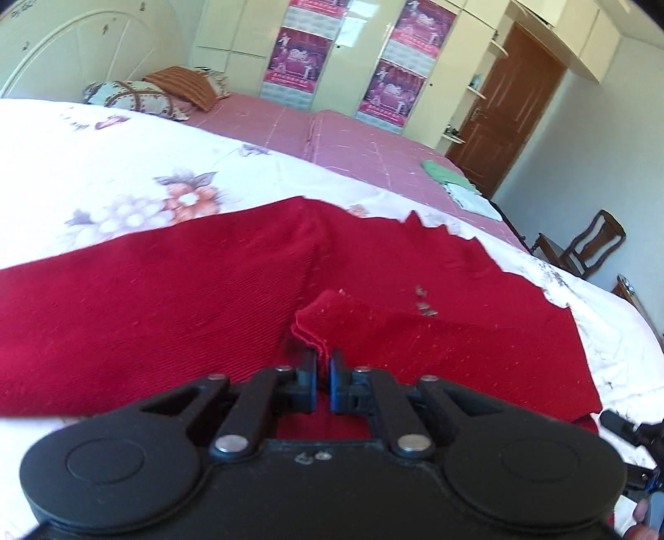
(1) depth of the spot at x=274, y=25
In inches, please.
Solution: 59.2 inches
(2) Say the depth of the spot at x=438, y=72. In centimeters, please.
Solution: 175.1 centimeters
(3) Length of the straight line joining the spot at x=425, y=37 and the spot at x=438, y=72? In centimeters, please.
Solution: 28.9 centimeters
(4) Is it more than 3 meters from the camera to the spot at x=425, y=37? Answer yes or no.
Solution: No
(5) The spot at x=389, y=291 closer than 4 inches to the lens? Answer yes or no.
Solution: No
